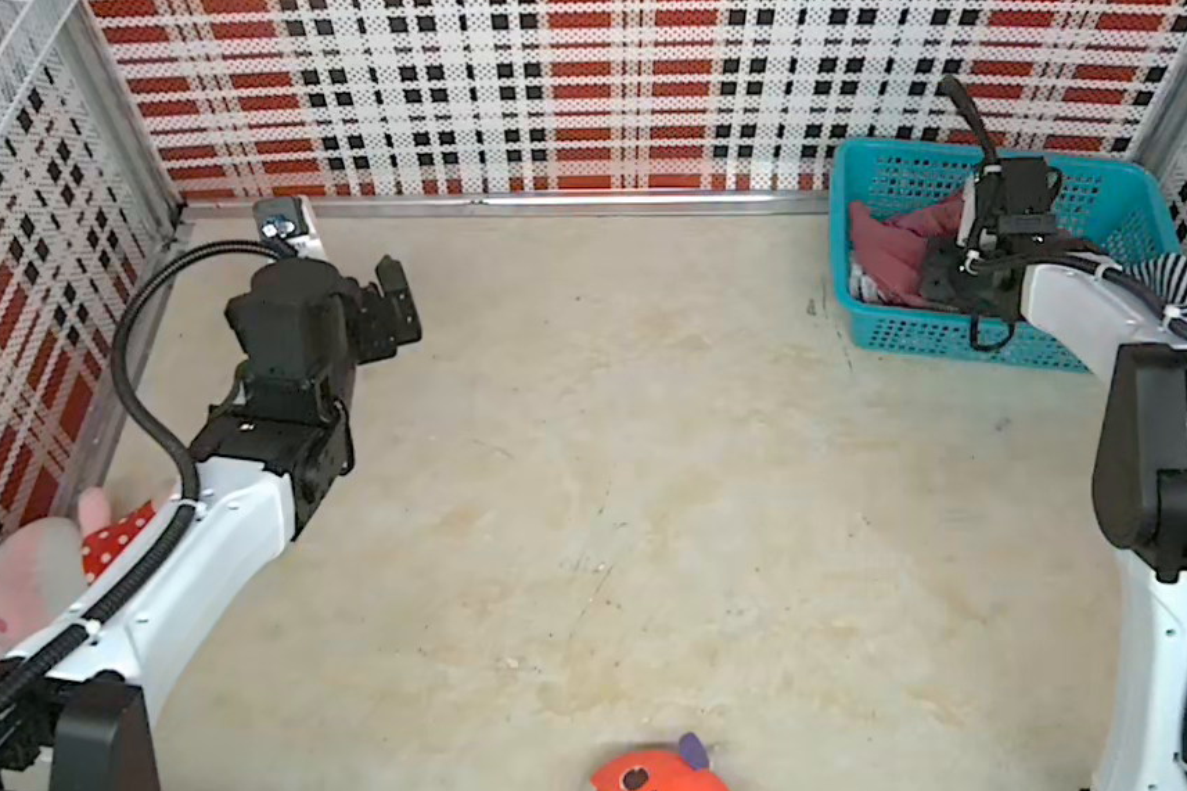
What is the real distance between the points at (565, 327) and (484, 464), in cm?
18.8
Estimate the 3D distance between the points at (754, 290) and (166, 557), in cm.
77.1
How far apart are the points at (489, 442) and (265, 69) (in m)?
0.492
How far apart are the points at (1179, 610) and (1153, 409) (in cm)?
12.4
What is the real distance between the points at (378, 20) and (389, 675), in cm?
66.3
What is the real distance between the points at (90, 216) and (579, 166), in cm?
56.3
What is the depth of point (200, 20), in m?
1.077
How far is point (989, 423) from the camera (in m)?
1.041
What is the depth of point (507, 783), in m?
0.825
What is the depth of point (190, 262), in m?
0.709
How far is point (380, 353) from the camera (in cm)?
79.6
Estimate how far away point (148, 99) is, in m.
1.157
